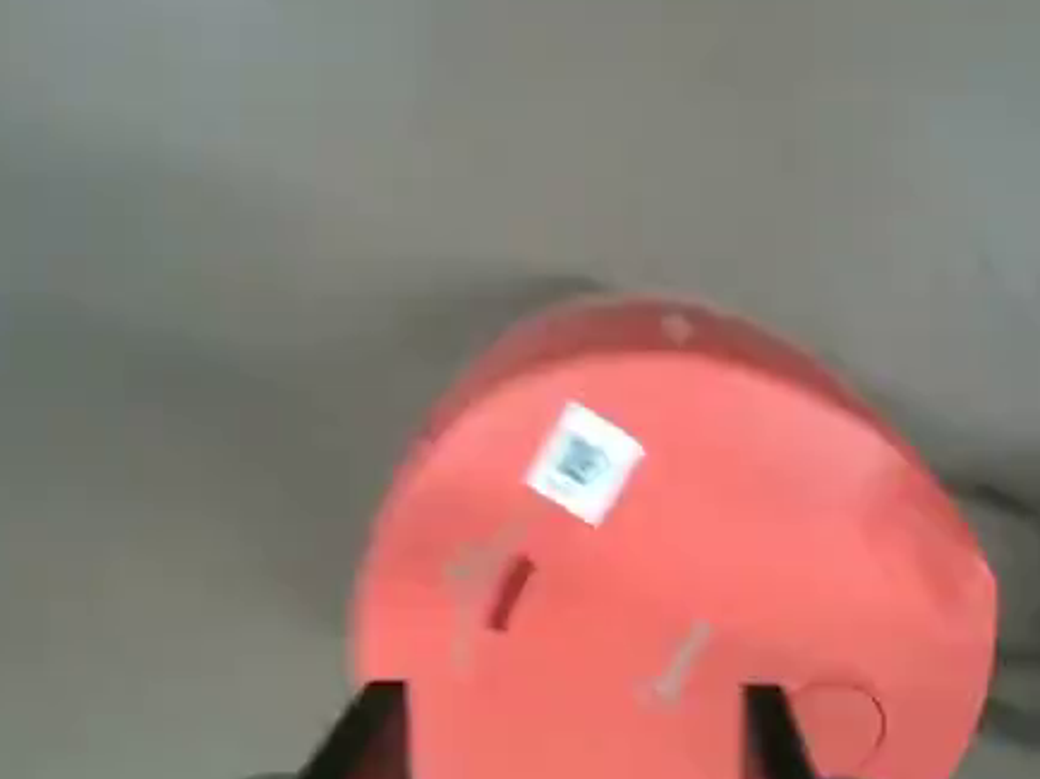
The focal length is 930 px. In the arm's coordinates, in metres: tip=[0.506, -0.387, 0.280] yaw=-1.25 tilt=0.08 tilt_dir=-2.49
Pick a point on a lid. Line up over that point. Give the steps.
Lid: pixel (648, 578)
Where the gripper would land: (593, 533)
Offset right in the picture ≈ 0.015 m
Offset up in the picture ≈ -0.013 m
Picture right, in the arm's axes = (cos(yaw), sin(yaw)) = (cos(-1.25), sin(-1.25)) = (0.315, -0.949)
Picture up, in the arm's axes = (-sin(yaw), cos(yaw)) = (0.949, 0.315)
Move = offset right × picture right + offset up × picture up = 0.015 × (0.315, -0.949) + (-0.013) × (0.949, 0.315) = (-0.008, -0.018) m
Goal = tip + move = (0.506, -0.387) + (-0.008, -0.018) = (0.498, -0.405) m
Length of the move = √((-0.008)² + (-0.018)²) = 0.01970 m
Lined up before the move (within 0.02 m)? 0.01970 < 0.02, so yes
